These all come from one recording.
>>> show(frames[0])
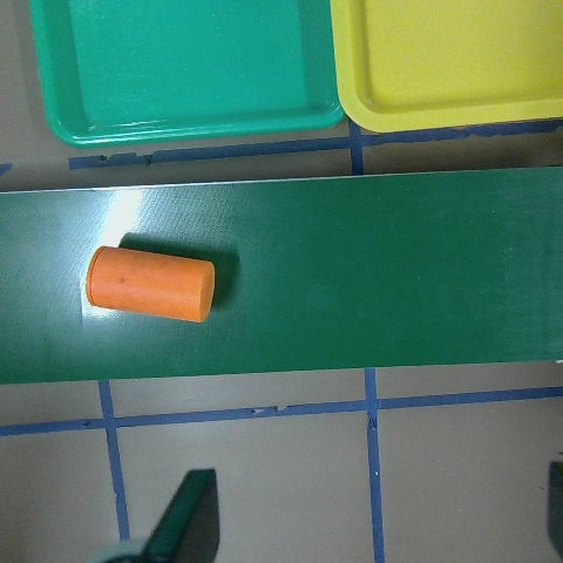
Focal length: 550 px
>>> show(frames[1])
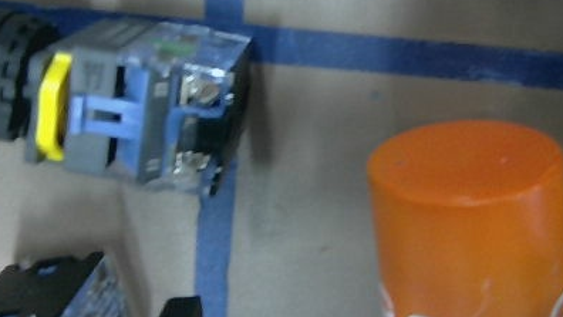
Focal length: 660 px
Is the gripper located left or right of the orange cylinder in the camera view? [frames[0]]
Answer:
right
